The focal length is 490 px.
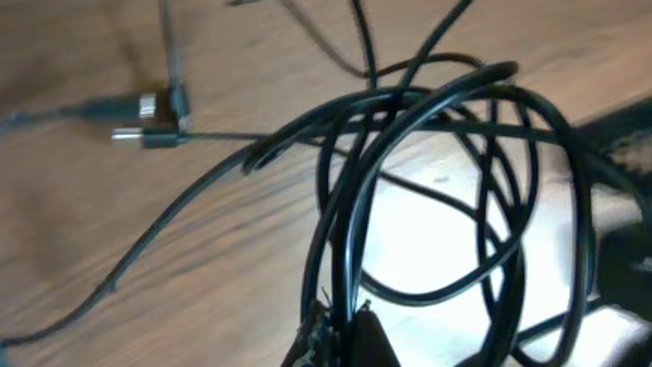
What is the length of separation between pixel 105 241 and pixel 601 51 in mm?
475

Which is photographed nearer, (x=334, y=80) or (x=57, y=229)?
(x=57, y=229)

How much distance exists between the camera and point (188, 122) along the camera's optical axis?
27.4cm

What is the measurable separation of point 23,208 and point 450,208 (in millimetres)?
276

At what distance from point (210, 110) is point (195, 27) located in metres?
0.047

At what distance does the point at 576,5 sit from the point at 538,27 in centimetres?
6.5

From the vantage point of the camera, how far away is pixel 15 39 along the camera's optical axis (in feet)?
0.767

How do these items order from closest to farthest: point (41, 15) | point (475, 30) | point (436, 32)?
point (41, 15) < point (436, 32) < point (475, 30)

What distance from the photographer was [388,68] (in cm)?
34.0

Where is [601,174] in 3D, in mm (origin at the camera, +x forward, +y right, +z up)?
(165, 97, 3)

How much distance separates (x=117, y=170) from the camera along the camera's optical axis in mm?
258

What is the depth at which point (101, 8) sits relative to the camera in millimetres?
251

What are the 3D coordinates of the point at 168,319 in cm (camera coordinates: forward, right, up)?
(27.4, -8.6, -7.4)

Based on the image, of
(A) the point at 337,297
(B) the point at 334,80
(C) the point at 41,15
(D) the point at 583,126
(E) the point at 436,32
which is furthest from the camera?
(E) the point at 436,32

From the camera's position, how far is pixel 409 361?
1.176 feet

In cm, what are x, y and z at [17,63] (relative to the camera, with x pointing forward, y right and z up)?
(23.5, -14.6, 5.7)

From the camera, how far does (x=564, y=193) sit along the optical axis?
17.50 inches

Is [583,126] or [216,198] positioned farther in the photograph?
[216,198]

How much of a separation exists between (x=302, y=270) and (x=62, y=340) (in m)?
0.133

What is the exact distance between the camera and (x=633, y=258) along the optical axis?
102mm

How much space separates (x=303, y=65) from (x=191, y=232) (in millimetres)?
123

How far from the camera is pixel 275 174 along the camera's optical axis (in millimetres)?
301

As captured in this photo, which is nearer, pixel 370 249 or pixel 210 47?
pixel 210 47
